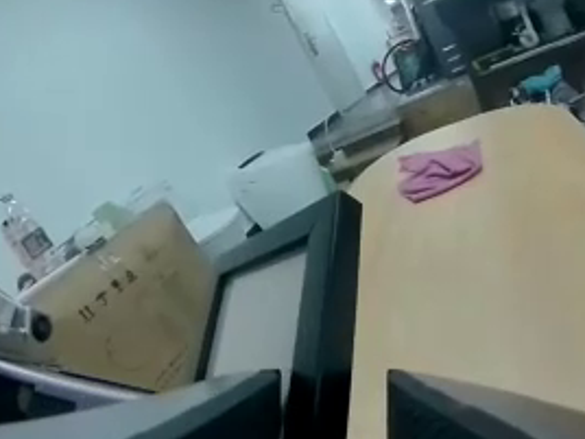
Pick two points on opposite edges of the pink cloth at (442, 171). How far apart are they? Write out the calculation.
Physical size: about 14.7 cm
Edges: (400, 181), (481, 163)
Size in pixels = sqrt((481 - 400)^2 + (181 - 163)^2) = 83 px
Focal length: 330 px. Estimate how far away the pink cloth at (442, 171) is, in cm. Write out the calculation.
Depth = focal length * physical size / size in pixels = 330 * 14.7 / 83 = 58.4 cm
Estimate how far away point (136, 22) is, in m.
1.851
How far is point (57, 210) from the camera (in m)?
1.302
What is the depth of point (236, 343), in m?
0.124
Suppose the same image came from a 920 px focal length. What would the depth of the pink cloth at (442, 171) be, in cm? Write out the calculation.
Depth = focal length * physical size / size in pixels = 920 * 14.7 / 83 = 162.9 cm
